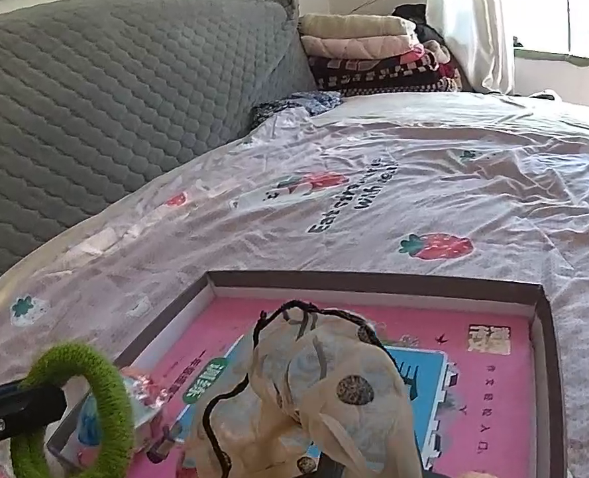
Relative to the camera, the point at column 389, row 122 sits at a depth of 0.914 m.
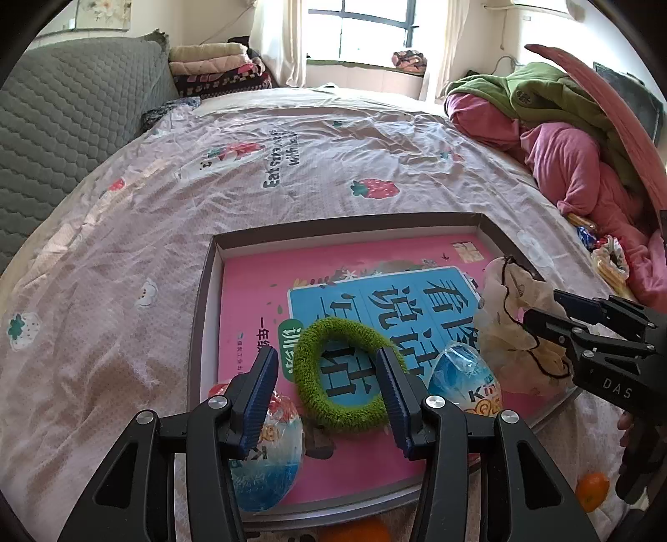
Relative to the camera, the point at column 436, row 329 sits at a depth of 0.190 m.
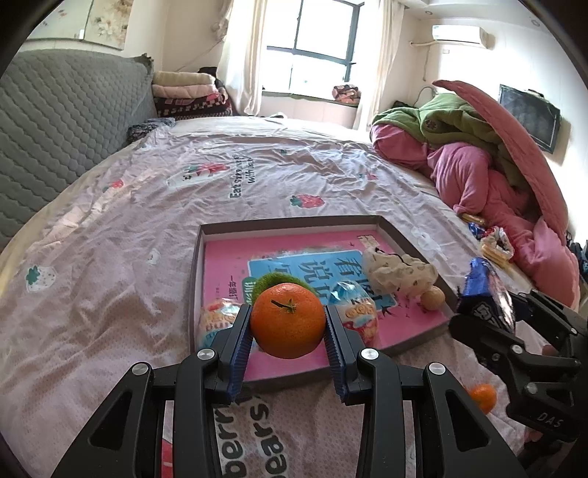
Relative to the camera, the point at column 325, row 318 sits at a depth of 0.107 m.
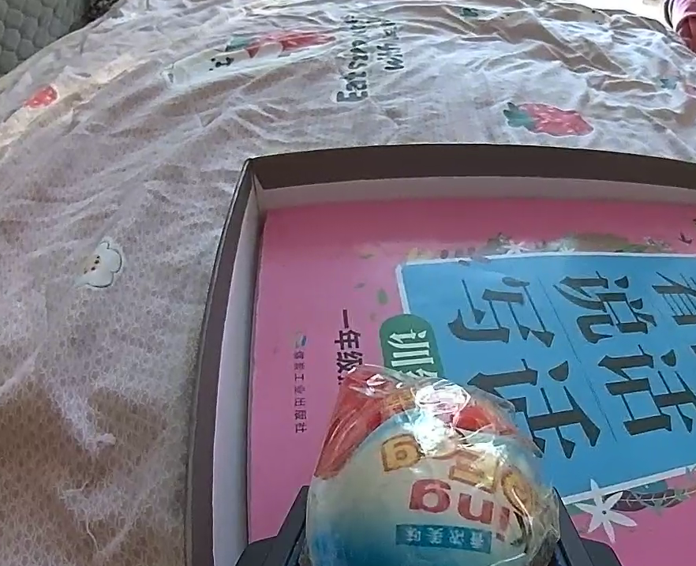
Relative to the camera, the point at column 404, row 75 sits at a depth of 0.376 m.
